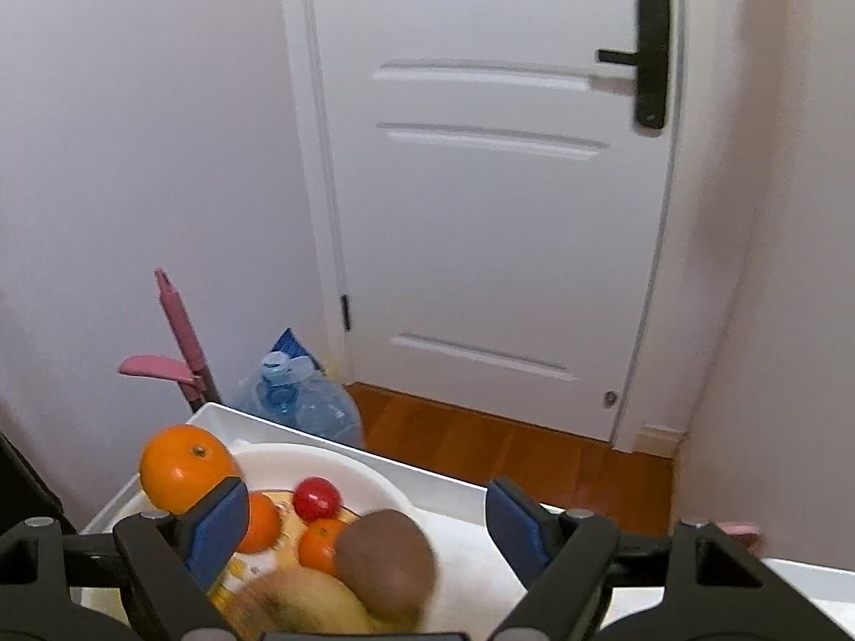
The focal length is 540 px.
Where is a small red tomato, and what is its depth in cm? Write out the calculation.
Pixel: (313, 497)
Edges: (293, 504), (339, 493)
Size in the image = √((339 − 293)² + (504 − 493)²) = 47 px
True size ≈ 2.9 cm
Distance from the camera = focal length × true size / size in the image = 540 × 2.9 / 47 = 33.3 cm
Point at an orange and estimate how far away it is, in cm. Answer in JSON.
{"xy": [186, 462], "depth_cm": 28.6}
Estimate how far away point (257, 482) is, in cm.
34.7
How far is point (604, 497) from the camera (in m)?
1.220
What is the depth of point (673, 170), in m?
0.870
